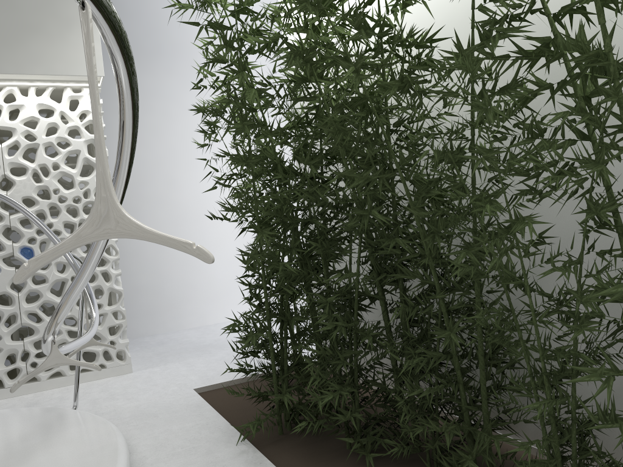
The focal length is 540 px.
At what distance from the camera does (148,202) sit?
26.9ft

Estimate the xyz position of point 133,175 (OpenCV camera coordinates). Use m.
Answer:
(-2.68, -0.88, 8.13)

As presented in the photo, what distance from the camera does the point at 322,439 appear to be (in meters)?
3.60

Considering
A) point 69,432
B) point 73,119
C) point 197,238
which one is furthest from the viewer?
point 197,238

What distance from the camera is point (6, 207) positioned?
6393 millimetres

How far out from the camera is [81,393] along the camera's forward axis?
5243 millimetres

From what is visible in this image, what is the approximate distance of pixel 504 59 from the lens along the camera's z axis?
2.18 m

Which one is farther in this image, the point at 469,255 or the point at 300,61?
the point at 300,61

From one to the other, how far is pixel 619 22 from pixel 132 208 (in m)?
7.03

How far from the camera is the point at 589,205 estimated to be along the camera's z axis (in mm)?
1788

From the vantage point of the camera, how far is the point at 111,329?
252 inches

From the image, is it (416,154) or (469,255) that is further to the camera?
(416,154)

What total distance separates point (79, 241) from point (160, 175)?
24.6ft

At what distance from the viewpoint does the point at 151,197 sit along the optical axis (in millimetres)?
8232

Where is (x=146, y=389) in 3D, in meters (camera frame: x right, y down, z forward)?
(-1.57, 1.48, 5.13)

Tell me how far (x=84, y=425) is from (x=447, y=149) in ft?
10.2

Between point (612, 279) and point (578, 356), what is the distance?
0.55 m

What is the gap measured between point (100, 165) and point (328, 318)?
2350 millimetres

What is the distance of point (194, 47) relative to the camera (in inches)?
339

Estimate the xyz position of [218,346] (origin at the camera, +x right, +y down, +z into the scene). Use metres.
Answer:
(-1.17, 1.42, 6.75)

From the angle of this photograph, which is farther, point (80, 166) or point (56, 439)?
point (80, 166)

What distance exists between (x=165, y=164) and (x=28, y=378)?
6.12 metres

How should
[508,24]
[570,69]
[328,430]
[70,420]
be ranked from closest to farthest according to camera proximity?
[570,69]
[508,24]
[328,430]
[70,420]
